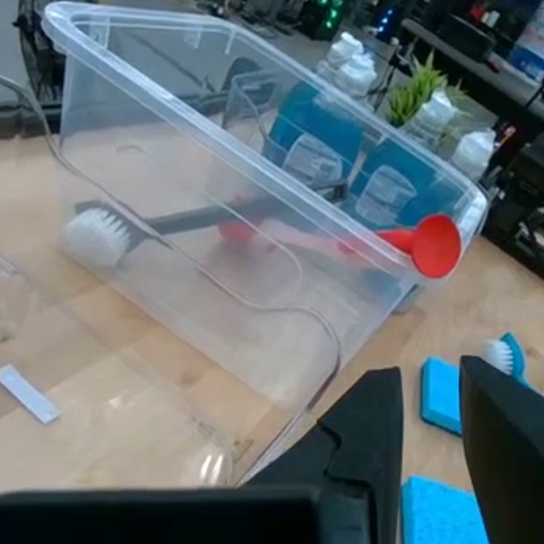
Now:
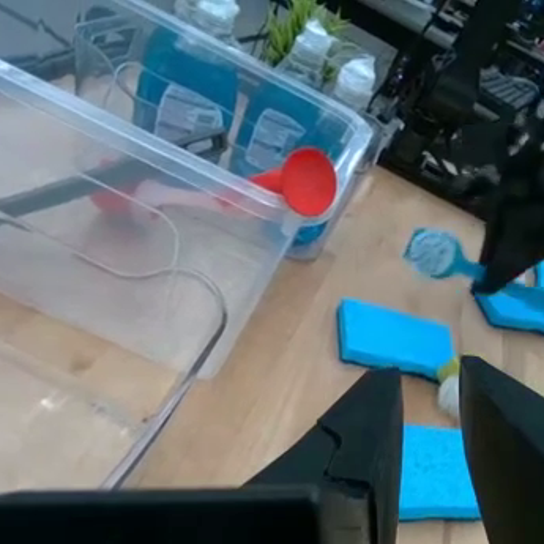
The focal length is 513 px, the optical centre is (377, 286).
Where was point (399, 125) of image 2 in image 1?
[499, 193]
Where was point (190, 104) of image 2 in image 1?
[316, 153]
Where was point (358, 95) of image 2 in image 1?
[474, 165]
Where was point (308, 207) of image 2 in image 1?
[431, 268]
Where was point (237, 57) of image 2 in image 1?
[367, 116]
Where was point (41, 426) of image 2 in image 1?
[148, 430]
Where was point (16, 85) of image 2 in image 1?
[197, 127]
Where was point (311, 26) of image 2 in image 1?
[437, 96]
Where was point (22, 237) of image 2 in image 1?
[163, 253]
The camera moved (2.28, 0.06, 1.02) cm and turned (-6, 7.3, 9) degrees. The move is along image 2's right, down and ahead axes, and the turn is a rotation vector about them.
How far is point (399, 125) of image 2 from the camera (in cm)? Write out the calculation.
Same point in image 1: (499, 193)
Lens distortion: small
Without the rotation = (499, 193) rotated by (6, -7.3, -9) degrees = (414, 126)
Disparity in x = 414 − 399 = 15 px
Pixels from centre = 414 − 377 = 37 px
Depth = (focal length × move right − pixels from centre × move ahead) ÷ disparity = (513 × 2.28 − 37 × 1.02) ÷ 15 = (1169.64 − 37.74) ÷ 15 = 1131.9 ÷ 15 = 75.5 cm
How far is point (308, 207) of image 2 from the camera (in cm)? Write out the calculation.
Same point in image 1: (431, 268)
Lens distortion: small
Without the rotation = (431, 268) rotated by (6, -7.3, -9) degrees = (358, 211)
Disparity in x = 358 − 308 = 50 px
Pixels from centre = 358 − 377 = -19 px
Depth = (focal length × move right − pixels from centre × move ahead) ÷ disparity = (513 × 2.28 − (-19) × 1.02) ÷ 50 = (1169.64 − (-19.38)) ÷ 50 = 1189.02 ÷ 50 = 23.8 cm
